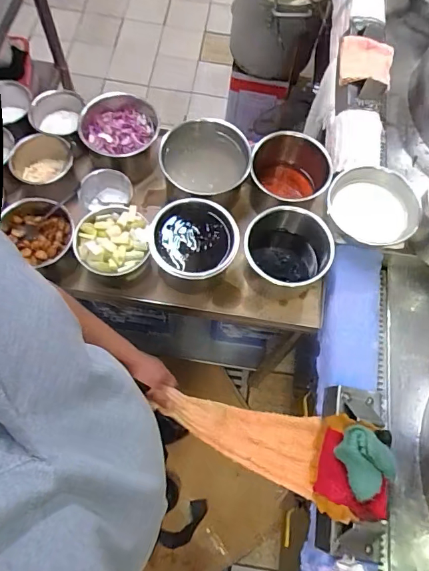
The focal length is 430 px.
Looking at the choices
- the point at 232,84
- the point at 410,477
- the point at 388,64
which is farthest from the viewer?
the point at 232,84

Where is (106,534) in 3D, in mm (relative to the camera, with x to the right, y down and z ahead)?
(-80, 184, 317)

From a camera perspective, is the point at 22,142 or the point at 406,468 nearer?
the point at 406,468

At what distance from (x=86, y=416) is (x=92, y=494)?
0.06 metres

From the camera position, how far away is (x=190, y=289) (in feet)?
2.79

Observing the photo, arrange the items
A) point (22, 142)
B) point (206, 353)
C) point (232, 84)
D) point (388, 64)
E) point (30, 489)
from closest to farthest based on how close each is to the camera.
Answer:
point (30, 489) → point (22, 142) → point (388, 64) → point (206, 353) → point (232, 84)

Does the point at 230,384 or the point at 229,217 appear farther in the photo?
the point at 230,384

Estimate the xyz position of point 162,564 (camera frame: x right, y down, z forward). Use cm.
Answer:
(-15.8, 84.5, 130.3)

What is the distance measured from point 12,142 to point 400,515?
1003 millimetres

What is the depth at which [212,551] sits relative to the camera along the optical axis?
1.33 m

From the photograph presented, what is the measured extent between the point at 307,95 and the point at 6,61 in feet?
3.33

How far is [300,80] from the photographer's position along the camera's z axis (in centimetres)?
154.1

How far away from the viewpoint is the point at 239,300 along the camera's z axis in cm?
83.4

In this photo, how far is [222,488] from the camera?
1358mm

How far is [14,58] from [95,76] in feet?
2.86

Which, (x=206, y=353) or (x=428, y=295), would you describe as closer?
(x=428, y=295)

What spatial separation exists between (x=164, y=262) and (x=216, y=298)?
5.75 inches

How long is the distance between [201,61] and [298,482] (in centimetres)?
198.2

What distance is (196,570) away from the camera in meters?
1.32

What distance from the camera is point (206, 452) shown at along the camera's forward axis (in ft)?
4.62

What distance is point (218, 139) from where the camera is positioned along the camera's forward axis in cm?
87.2

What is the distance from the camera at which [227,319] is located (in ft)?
2.71

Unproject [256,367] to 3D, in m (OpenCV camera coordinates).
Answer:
(0.125, 0.245, 1.298)
